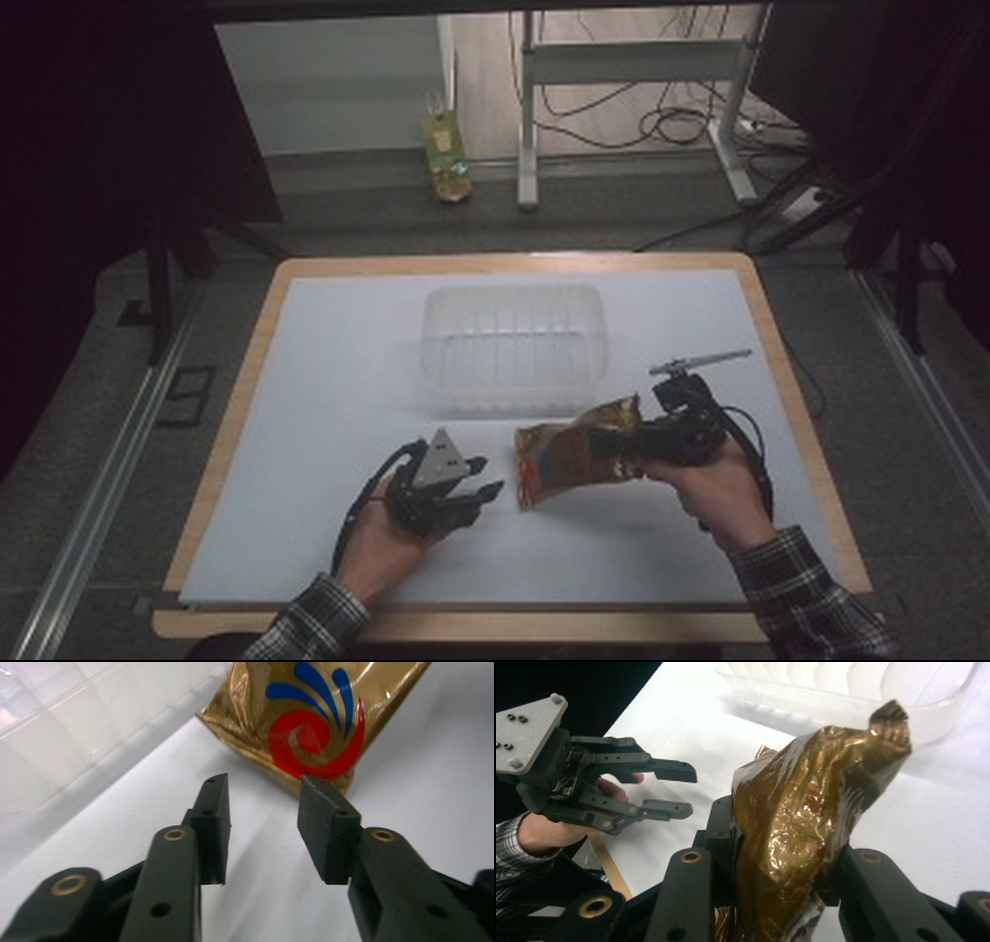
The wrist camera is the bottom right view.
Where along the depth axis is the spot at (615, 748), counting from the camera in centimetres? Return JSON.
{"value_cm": 23.1}
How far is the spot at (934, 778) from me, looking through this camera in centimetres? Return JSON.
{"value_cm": 17.2}
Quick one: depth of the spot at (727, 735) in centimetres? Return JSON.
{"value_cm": 29.3}
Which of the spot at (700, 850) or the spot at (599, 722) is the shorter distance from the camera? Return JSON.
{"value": "spot at (700, 850)"}
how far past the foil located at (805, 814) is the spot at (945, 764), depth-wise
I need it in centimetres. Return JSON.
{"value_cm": 10.8}
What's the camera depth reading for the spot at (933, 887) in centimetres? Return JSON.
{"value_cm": 15.1}
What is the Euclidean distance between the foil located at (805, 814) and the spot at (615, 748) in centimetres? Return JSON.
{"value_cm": 22.0}
